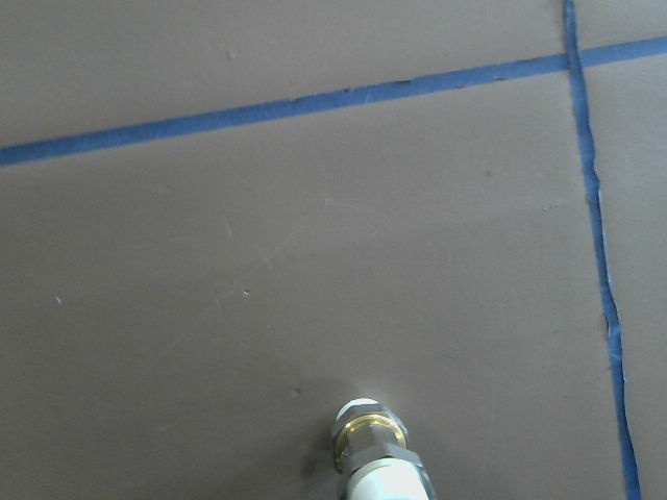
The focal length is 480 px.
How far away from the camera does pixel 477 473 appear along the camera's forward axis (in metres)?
0.294

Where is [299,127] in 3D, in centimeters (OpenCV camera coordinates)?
(-1.9, -7.0, 27.2)

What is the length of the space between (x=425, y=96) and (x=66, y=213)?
0.210 meters

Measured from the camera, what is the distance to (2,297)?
0.263m

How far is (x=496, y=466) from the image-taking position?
29.5 cm

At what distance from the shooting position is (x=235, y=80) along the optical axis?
267mm

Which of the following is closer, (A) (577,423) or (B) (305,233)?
(B) (305,233)

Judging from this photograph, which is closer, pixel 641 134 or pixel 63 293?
pixel 63 293

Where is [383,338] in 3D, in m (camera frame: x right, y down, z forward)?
(0.029, 0.050, 0.283)

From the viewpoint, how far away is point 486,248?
28.6 cm

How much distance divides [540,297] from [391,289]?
0.091m

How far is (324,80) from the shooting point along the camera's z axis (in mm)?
271

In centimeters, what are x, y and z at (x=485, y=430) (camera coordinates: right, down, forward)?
(9.1, 10.8, 29.3)

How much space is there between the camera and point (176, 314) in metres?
0.272

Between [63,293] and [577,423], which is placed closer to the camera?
[63,293]

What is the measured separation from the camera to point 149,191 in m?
0.266

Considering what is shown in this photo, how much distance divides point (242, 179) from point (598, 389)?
0.249 m

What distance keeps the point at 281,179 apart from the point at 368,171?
49 millimetres

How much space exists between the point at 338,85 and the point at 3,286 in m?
0.214

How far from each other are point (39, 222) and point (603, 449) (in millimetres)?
358

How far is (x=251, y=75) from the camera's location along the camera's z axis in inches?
10.54
